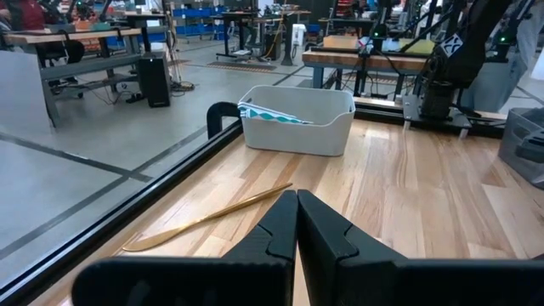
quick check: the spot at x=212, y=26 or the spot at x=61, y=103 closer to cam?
spot at x=61, y=103
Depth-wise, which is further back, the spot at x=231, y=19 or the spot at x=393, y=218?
spot at x=231, y=19
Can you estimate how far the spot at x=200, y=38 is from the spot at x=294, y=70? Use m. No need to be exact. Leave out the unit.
2.7
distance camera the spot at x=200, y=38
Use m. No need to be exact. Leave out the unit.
6.2
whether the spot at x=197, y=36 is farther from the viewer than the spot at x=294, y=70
Yep.
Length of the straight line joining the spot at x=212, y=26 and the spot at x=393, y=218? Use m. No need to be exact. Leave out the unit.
6.7
